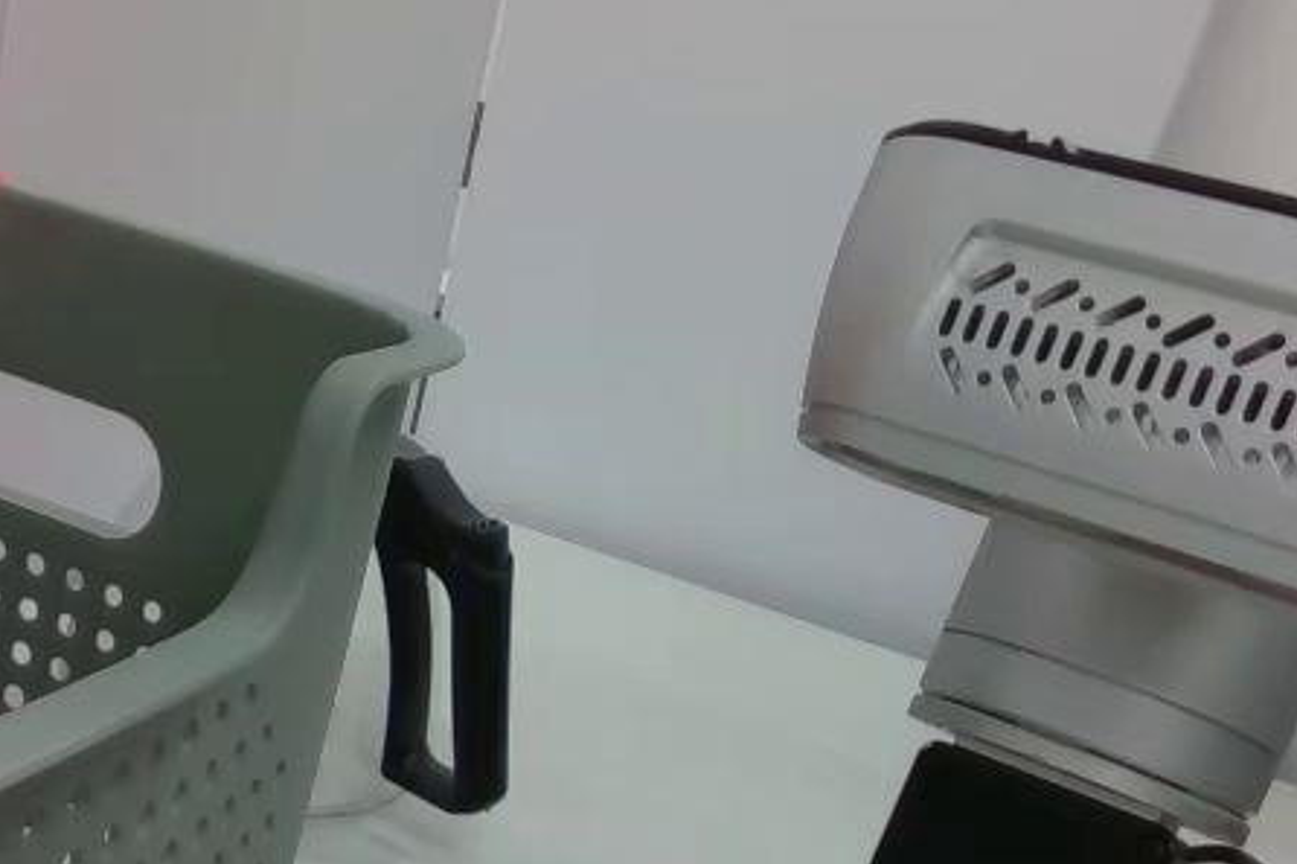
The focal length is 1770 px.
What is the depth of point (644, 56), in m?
0.88
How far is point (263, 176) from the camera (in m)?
0.75
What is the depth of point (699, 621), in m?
0.86
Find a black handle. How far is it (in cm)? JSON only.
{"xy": [434, 530], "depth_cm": 51.9}
